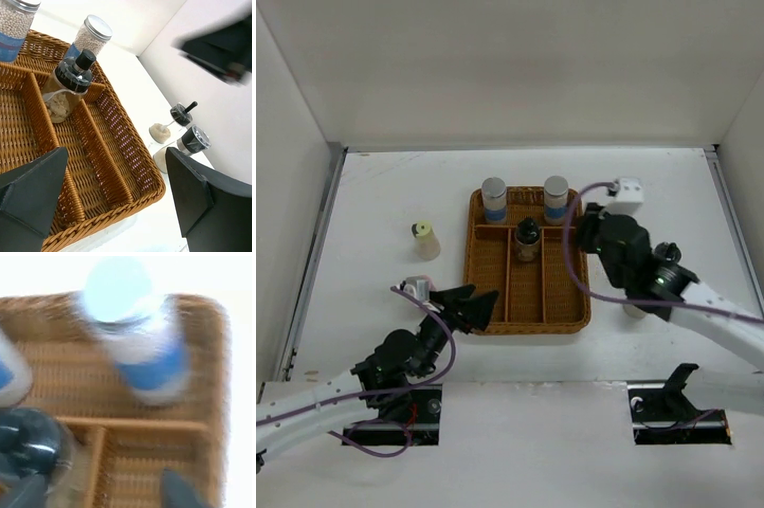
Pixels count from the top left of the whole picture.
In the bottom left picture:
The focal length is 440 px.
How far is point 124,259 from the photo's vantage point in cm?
29.5

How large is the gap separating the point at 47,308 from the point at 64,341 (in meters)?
0.05

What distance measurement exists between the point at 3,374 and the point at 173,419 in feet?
0.52

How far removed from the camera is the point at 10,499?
4.44 inches

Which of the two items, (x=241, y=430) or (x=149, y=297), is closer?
(x=149, y=297)

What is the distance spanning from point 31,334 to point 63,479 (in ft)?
0.66

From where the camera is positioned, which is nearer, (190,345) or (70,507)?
(70,507)

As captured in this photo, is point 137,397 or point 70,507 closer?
point 70,507

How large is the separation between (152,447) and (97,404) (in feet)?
0.24

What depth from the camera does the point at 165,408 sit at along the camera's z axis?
40.8 centimetres

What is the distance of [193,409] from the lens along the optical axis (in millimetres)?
401

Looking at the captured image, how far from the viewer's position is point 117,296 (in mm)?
285

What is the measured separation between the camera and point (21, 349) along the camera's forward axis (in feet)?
1.55

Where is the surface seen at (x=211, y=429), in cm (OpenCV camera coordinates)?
(6.5, 3.7, 33.6)

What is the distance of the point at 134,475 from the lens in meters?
0.38

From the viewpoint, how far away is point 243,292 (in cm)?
46.2

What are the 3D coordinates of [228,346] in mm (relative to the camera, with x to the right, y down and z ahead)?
(83, -28, 366)
